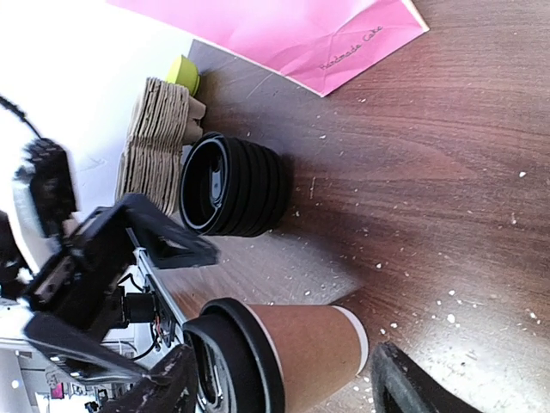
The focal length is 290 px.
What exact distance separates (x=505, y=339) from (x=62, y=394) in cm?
452.7

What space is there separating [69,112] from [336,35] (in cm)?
63.1

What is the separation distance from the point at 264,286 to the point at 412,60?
0.238 m

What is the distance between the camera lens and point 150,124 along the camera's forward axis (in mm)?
373

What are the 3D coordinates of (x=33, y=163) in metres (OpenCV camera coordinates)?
(-0.122, -0.020, 0.108)

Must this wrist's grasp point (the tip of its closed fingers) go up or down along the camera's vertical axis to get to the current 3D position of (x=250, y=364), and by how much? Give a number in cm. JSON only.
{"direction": "down", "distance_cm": 2.1}

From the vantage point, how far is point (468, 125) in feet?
0.479

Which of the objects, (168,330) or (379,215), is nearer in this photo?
(379,215)

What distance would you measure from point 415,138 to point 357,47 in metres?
0.077

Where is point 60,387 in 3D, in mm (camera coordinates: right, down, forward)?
(-2960, 2476, 2621)

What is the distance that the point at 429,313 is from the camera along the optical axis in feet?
0.504

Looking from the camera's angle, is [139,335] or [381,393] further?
[139,335]

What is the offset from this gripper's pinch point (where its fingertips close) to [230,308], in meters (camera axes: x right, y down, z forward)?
(-0.027, -0.001, 0.050)

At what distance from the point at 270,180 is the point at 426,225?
0.130 m

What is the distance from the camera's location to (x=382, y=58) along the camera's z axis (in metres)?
0.199

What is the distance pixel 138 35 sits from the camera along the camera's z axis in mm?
572

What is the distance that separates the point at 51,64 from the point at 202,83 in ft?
1.265

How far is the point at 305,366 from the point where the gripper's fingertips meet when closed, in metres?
0.054

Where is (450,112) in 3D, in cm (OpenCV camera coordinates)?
(10.8, -5.8, 15.6)

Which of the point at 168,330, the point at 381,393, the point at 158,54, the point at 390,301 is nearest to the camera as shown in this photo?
the point at 381,393

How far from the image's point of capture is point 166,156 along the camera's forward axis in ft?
1.300

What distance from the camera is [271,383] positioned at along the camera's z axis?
0.119 meters

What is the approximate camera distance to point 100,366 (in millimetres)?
135

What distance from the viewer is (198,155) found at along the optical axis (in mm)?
262

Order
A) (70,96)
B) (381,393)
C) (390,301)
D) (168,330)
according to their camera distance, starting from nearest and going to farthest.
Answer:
(381,393), (390,301), (168,330), (70,96)

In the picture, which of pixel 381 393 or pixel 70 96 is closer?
pixel 381 393

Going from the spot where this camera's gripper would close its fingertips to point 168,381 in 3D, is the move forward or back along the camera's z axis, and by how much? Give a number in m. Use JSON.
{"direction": "back", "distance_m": 0.022}
